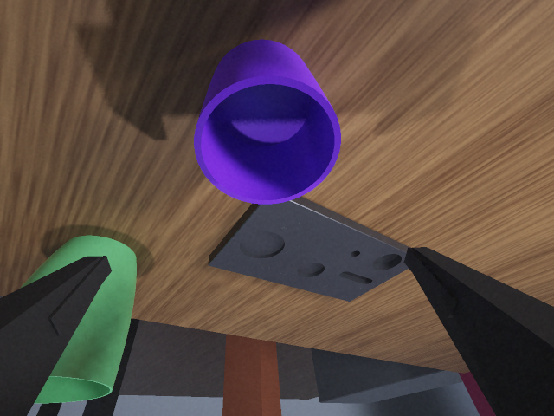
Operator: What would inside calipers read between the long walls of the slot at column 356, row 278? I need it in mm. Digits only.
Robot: 11
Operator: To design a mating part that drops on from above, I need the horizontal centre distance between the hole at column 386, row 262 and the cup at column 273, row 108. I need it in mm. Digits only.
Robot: 189
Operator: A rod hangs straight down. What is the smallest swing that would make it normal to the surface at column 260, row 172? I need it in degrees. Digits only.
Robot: 88
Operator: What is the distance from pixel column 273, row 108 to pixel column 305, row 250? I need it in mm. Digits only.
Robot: 124
